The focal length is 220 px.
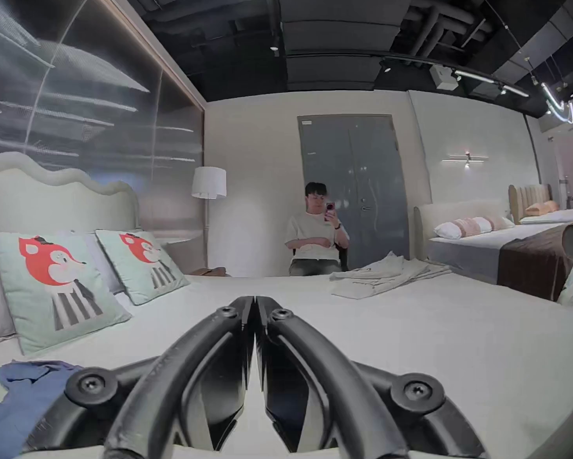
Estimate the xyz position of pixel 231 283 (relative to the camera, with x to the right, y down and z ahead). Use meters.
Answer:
(-0.291, 0.298, 1.157)

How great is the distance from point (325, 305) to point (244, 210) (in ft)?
7.229

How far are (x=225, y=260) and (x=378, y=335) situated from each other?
8.214 ft

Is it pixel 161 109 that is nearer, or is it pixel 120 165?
pixel 120 165

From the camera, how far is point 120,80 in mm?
1105

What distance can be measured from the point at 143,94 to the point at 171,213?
1.195m

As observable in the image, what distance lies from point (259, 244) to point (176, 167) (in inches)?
54.19

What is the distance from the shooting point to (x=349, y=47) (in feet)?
6.269

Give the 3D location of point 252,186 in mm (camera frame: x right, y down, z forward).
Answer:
(-436, -555, 2836)

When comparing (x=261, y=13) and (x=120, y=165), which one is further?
(x=261, y=13)

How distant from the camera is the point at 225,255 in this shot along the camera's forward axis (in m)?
2.808

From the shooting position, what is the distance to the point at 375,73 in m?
2.411

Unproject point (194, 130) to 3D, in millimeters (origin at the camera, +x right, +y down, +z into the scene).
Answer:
(-1205, -1297, 2554)

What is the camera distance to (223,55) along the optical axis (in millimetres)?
2810

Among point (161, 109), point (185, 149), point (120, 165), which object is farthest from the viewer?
point (185, 149)

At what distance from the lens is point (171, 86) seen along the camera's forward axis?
190.0cm

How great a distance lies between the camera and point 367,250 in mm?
2859

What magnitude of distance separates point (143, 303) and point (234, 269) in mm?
2060

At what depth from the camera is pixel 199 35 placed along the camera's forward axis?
2251mm

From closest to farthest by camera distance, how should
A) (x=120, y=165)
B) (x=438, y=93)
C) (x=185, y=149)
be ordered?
(x=120, y=165) → (x=185, y=149) → (x=438, y=93)

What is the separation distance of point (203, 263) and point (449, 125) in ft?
13.989

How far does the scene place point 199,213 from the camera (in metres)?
2.690

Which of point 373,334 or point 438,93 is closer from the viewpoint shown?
point 373,334
